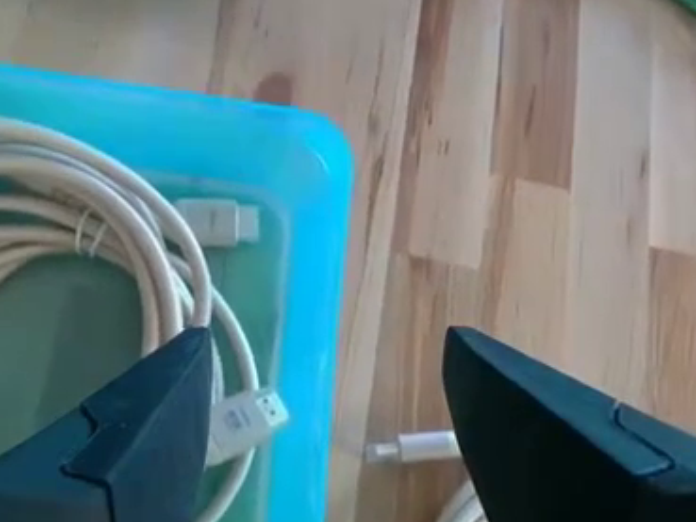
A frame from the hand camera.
the camera and the spot at pixel (419, 360) less than 53 cm apart? Reply YES or NO. -> YES
Can you tell how far the spot at pixel (110, 253) is from the camera? Report lengths in centimetres. -> The spot at pixel (110, 253) sits about 22.8 cm away.
Find the distance between the spot at pixel (408, 504) and the spot at pixel (110, 253). Report lengths in centimetres. -> Estimated: 16.0 cm.
Determine the distance from the spot at pixel (419, 360) to the spot at pixel (438, 98). Report lengths in centimetres. -> Somewhere around 12.9 cm.
Estimate depth: the spot at pixel (438, 98). Report lengths in centimetres. -> That's 30.7 cm.
